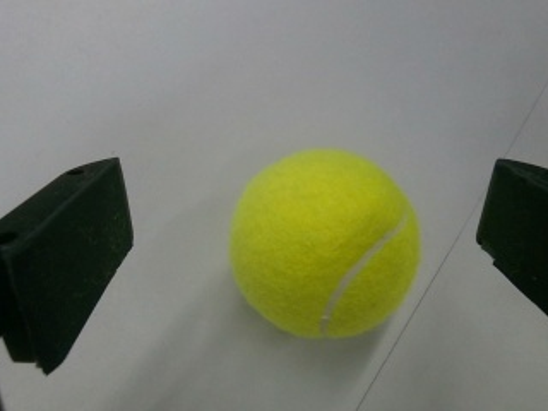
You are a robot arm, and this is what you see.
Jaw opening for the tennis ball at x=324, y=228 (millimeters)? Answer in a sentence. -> From the image, the width of the tennis ball at x=324, y=228 is estimated at 60 millimeters.
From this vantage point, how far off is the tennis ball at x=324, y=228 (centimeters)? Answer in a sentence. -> The tennis ball at x=324, y=228 lies at roughly 10.3 centimeters from the camera.
